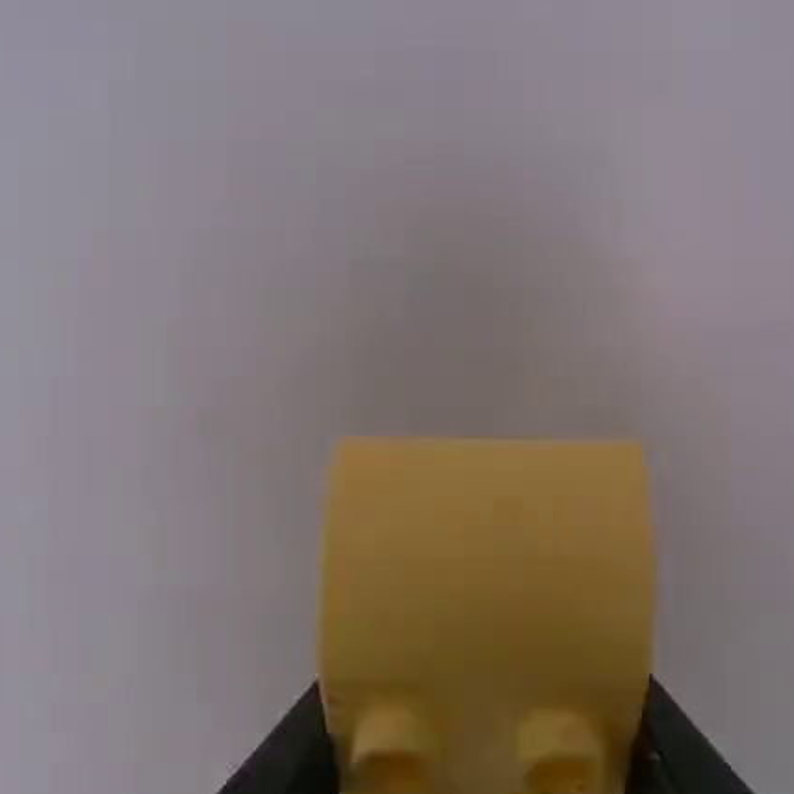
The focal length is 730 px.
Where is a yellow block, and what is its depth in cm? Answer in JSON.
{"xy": [486, 576], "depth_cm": 7.3}
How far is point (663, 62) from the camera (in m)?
0.12
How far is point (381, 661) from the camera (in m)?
0.07
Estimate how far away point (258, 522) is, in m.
0.15
